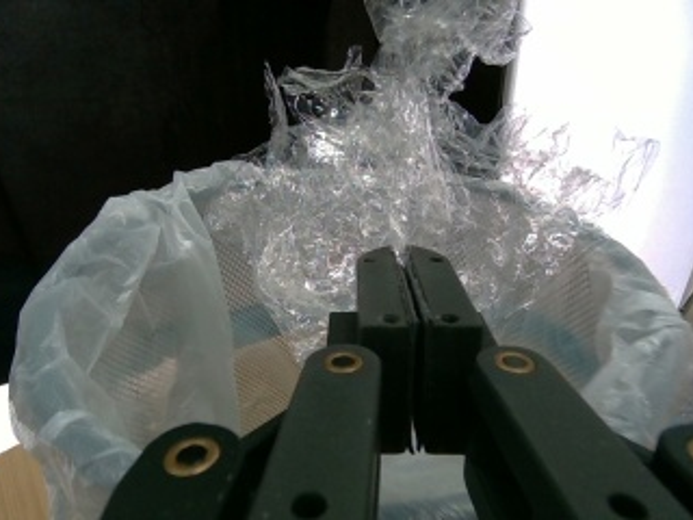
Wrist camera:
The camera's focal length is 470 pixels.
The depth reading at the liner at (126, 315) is 0.2 meters.
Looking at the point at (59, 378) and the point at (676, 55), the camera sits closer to the point at (59, 378).
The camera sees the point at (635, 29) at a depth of 1.3 meters.
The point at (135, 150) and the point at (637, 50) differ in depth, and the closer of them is the point at (135, 150).
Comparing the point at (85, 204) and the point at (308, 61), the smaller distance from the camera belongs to the point at (85, 204).
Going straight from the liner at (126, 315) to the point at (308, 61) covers 1.2 meters.
